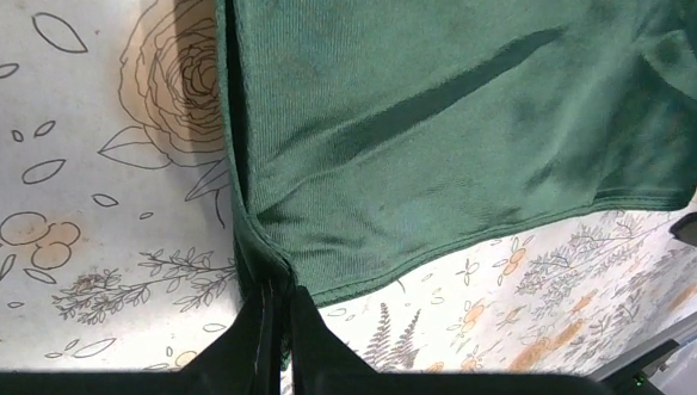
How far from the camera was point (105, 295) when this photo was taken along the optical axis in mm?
123

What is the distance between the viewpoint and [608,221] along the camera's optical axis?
11.50 inches

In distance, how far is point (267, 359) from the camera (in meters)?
0.088

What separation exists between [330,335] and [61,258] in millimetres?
64

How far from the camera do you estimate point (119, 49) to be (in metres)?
0.094

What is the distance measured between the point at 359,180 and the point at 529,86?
64mm

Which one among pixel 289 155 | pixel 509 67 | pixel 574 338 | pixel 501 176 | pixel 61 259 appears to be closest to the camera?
pixel 61 259

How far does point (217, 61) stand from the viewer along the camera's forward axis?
4.11 inches

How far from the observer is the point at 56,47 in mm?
87

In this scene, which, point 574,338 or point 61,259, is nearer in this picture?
point 61,259

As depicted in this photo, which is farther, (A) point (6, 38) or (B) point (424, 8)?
(B) point (424, 8)

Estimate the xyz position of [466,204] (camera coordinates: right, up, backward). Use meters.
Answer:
(0.041, -0.003, -0.187)

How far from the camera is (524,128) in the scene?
0.179 metres

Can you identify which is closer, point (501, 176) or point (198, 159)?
point (198, 159)

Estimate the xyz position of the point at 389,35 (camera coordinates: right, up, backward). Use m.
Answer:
(0.009, 0.039, -0.127)

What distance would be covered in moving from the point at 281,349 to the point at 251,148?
51mm

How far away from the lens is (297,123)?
0.417ft

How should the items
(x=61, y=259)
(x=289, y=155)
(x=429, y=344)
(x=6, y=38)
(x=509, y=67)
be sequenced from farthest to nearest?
(x=429, y=344) → (x=509, y=67) → (x=289, y=155) → (x=61, y=259) → (x=6, y=38)

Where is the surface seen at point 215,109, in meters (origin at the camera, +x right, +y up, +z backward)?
(-0.030, 0.020, -0.113)

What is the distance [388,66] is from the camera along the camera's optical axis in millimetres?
133

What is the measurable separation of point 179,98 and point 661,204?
0.742 ft

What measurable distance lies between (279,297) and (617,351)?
490 mm
